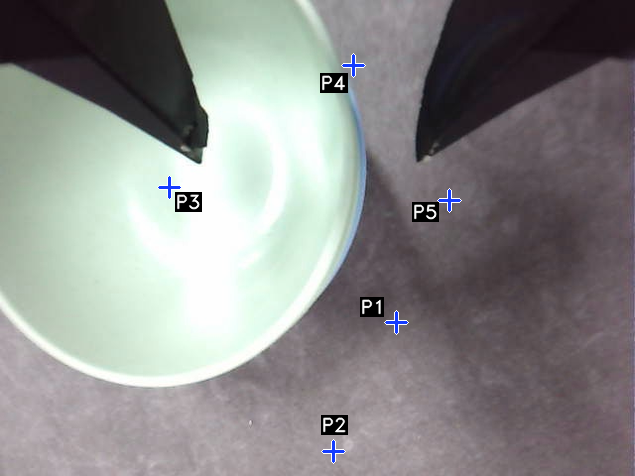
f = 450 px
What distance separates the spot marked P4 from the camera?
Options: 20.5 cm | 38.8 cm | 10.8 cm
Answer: 20.5 cm
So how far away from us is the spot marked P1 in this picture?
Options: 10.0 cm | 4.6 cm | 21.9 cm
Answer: 21.9 cm
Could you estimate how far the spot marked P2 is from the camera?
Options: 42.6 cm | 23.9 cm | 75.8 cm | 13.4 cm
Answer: 23.9 cm
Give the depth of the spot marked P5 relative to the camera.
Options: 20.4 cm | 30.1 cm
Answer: 20.4 cm
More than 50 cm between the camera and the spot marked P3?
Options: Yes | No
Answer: No
